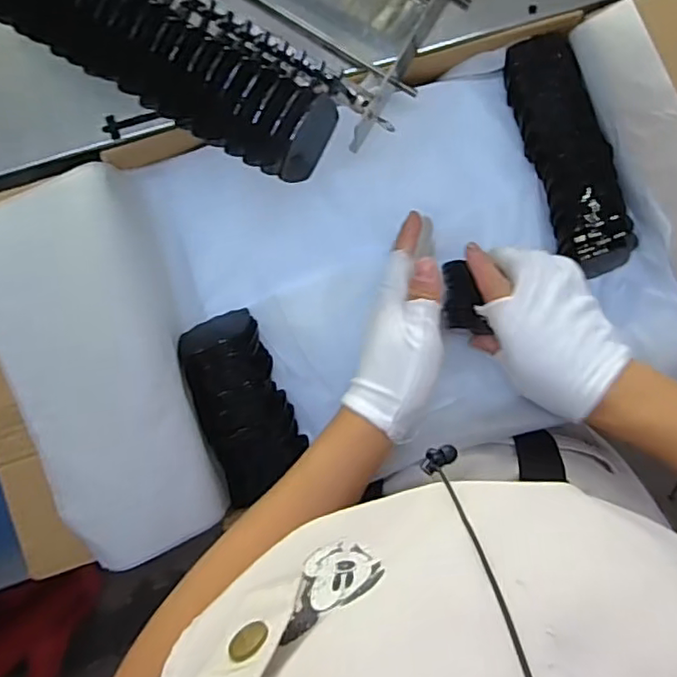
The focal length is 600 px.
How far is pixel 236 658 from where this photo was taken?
0.24 meters

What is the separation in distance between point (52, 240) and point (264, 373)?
0.17 meters

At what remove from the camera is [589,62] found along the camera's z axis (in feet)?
1.44

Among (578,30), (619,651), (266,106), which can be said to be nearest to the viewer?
(619,651)

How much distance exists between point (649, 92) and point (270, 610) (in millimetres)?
422

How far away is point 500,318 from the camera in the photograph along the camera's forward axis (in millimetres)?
414

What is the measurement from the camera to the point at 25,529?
0.47 metres

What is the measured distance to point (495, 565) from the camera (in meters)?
0.23

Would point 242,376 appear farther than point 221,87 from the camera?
Yes

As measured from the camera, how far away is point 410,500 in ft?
1.06

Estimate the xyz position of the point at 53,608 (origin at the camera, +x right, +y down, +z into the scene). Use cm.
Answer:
(-49.6, 47.8, 123.3)

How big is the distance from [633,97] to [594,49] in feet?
0.17

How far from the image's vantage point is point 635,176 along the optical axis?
1.421 feet

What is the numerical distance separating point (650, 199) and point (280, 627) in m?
0.39

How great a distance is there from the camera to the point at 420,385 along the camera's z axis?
38.5 cm

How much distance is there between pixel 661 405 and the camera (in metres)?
0.38

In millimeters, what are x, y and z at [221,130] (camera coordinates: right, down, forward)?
(-65, -126, 360)

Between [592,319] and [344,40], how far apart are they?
32.6cm

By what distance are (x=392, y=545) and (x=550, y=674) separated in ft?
0.37

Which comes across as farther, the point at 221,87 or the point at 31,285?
the point at 31,285

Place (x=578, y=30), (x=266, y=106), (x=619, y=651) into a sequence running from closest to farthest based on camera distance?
(x=619, y=651) → (x=266, y=106) → (x=578, y=30)

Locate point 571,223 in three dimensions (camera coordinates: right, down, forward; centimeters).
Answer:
(19.2, -9.5, 45.5)

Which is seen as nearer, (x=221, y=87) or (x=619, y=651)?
(x=619, y=651)
